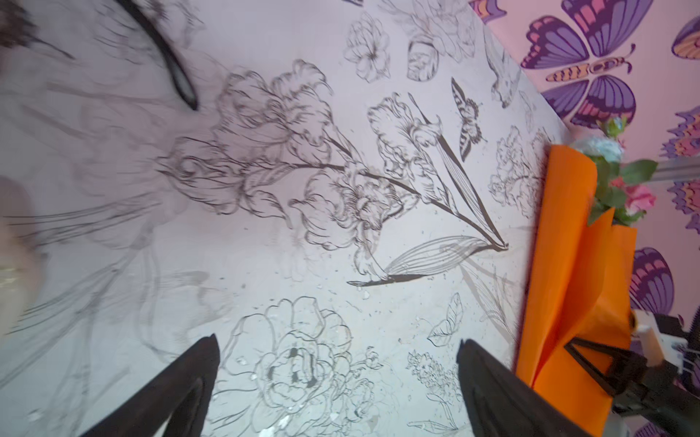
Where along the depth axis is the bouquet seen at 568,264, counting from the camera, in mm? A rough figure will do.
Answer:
The depth is 351 mm.
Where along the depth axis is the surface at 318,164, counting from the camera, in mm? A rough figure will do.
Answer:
Estimated at 204 mm.
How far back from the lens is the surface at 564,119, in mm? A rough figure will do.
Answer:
Depth: 522 mm.
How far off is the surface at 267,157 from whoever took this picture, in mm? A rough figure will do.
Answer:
Depth: 183 mm.
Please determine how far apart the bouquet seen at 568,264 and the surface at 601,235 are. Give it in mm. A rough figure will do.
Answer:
About 65 mm apart.
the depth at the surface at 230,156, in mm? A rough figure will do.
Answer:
It's about 170 mm away.
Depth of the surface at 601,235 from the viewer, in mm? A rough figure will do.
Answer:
Roughly 355 mm from the viewpoint.
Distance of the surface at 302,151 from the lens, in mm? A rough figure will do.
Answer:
Estimated at 197 mm.
